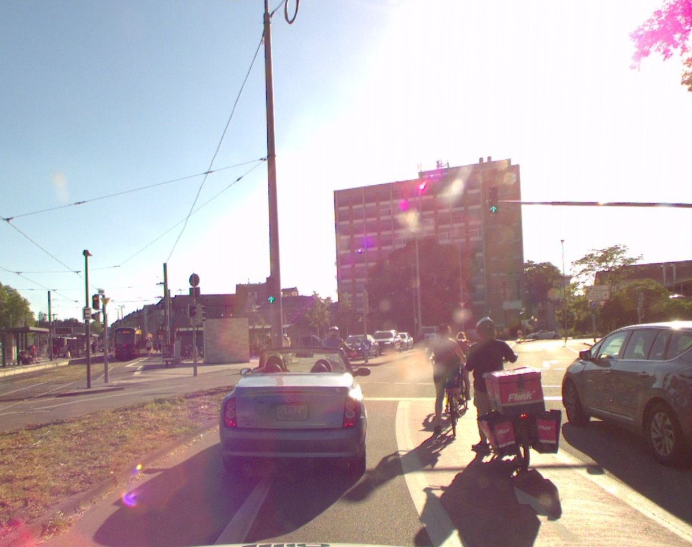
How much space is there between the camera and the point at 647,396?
7.01 m

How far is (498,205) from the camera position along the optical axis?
17745 mm

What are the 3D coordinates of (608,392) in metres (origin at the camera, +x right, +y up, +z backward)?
(3.60, -1.68, -8.15)

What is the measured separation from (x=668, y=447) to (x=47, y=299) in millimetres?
57581

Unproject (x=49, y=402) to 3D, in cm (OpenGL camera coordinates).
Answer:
(-825, -349, -1403)

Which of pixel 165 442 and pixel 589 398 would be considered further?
pixel 589 398

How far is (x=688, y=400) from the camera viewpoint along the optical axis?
6249mm

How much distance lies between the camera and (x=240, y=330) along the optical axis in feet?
112

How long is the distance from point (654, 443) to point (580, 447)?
941 millimetres

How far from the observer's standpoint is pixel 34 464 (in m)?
5.72

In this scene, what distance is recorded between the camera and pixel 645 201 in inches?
727

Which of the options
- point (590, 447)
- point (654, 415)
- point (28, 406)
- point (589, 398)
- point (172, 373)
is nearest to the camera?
point (654, 415)

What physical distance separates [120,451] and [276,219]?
11078 mm

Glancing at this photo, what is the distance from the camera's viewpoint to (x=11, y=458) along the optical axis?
19.6 ft

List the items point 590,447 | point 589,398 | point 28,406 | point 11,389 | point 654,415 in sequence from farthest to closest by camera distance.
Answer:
point 11,389
point 28,406
point 589,398
point 590,447
point 654,415

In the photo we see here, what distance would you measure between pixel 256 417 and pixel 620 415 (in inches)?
201

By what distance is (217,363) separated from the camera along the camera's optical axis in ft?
109

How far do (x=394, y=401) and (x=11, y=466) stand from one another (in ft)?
27.7

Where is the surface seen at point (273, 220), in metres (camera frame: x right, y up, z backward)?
(-2.33, 1.53, -16.70)

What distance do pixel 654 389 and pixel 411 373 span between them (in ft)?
48.0

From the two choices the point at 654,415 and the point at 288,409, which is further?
the point at 654,415

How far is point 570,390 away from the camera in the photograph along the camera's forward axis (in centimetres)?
970
